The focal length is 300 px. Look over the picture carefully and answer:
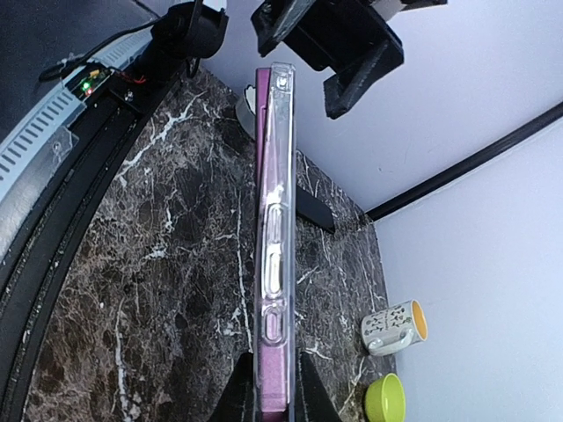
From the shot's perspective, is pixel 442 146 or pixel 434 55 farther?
pixel 442 146

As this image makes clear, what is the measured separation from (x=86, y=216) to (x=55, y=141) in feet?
0.303

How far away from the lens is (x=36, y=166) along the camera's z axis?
23.5 cm

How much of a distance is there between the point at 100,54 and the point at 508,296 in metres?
0.940

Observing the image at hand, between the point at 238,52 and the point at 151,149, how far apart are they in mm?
360

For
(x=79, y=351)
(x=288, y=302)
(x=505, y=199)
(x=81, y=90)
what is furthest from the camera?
(x=505, y=199)

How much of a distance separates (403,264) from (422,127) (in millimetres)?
392

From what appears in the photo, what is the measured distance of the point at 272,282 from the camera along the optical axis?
7.8 centimetres

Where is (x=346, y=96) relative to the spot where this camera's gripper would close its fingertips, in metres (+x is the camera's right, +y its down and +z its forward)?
(0.041, -0.118, 0.067)

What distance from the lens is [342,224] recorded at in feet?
2.385

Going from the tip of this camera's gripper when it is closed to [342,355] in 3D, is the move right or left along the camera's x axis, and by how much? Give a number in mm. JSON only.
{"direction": "right", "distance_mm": 122}

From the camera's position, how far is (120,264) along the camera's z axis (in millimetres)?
273

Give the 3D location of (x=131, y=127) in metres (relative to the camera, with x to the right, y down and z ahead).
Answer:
(-0.188, -0.112, 0.360)

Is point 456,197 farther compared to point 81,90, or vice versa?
point 456,197

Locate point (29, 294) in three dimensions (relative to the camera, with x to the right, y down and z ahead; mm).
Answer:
(-205, 70, 189)

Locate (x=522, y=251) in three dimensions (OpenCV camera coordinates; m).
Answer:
(0.616, 0.098, 0.564)

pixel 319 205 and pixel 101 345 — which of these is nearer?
pixel 101 345

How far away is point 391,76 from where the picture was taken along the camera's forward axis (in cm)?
62.7

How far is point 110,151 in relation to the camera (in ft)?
1.044

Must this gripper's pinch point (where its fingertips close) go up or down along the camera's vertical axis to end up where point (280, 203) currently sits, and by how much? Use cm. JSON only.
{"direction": "up", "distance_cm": 5.4}

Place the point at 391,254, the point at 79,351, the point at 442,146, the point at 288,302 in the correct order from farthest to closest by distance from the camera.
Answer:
1. the point at 391,254
2. the point at 442,146
3. the point at 79,351
4. the point at 288,302

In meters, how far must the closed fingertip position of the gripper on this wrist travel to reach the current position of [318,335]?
0.403

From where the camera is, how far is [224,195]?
44.5 centimetres

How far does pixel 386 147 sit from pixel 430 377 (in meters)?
0.615

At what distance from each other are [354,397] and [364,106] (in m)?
0.646

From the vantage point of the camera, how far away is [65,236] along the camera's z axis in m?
0.239

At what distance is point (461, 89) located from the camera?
63.0 centimetres
